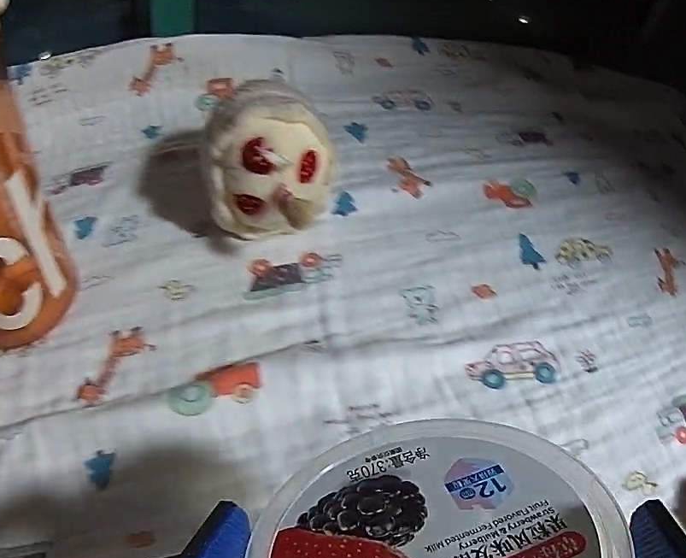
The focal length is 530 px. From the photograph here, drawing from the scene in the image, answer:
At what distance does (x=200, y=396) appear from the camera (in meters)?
0.25

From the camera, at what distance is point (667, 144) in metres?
0.49

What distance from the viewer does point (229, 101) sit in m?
0.29

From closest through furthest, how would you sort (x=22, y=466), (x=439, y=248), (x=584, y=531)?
(x=584, y=531)
(x=22, y=466)
(x=439, y=248)

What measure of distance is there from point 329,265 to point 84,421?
0.17 metres

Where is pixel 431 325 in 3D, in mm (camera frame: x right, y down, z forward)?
(50, 26, 291)

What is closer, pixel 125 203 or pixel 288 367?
pixel 288 367

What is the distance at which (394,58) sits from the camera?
19.20 inches

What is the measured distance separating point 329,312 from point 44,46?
34.4 cm

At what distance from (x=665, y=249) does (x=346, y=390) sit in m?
0.29

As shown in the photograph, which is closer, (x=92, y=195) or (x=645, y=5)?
(x=92, y=195)

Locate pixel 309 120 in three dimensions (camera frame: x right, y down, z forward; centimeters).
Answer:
(-2.1, -9.0, 29.0)

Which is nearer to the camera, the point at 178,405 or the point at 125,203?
the point at 178,405

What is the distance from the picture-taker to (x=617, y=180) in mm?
418

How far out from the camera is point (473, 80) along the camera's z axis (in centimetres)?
49.5

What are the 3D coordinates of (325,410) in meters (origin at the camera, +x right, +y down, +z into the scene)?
(-0.009, 0.063, 0.249)

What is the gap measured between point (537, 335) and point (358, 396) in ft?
0.38

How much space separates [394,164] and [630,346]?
0.21 metres

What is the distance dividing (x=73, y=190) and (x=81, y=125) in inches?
3.19

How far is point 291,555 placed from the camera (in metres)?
0.10

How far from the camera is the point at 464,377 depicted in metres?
0.27

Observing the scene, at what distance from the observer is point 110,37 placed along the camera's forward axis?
0.39 meters

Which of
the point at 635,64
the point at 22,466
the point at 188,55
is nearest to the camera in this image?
the point at 22,466
